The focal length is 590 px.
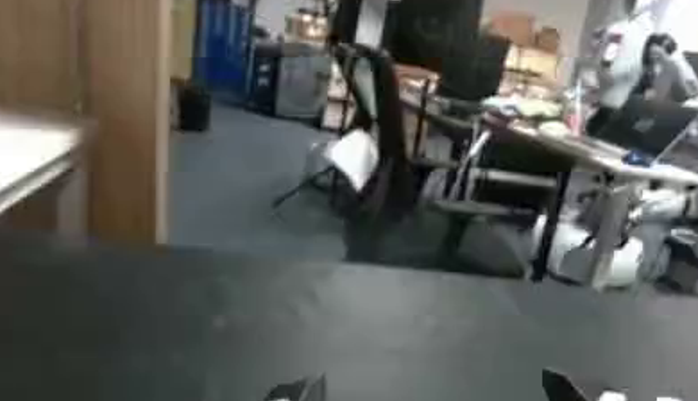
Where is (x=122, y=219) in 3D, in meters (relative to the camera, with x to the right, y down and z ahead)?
(-0.404, 0.037, 1.112)

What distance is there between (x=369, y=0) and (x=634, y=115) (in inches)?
66.25

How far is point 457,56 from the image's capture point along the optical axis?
2.38 metres

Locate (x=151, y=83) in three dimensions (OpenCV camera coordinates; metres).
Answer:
(-0.307, -0.182, 0.979)

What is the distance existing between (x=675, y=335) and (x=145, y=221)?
0.85 meters

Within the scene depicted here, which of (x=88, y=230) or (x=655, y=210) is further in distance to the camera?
(x=655, y=210)

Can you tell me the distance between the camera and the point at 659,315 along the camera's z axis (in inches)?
21.73

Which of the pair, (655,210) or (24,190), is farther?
(655,210)

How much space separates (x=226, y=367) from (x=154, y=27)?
69.3 centimetres

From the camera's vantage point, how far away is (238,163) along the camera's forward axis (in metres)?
4.38

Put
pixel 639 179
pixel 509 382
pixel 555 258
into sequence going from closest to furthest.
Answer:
pixel 509 382
pixel 639 179
pixel 555 258

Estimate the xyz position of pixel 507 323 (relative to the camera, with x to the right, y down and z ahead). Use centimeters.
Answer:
(13.8, 10.7, 49.7)

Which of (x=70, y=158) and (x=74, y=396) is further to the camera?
(x=70, y=158)

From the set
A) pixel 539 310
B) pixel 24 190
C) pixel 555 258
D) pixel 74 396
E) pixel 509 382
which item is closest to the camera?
pixel 74 396

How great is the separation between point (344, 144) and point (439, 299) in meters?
3.04

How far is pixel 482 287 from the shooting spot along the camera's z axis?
0.57m

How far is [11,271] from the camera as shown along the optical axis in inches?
18.91

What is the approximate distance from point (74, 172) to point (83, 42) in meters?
0.31

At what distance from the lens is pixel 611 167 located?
5.165 feet

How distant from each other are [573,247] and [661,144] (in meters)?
1.16

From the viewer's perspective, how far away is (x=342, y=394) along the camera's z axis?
37.4 cm

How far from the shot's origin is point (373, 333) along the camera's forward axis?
0.45m

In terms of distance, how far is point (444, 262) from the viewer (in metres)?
1.62
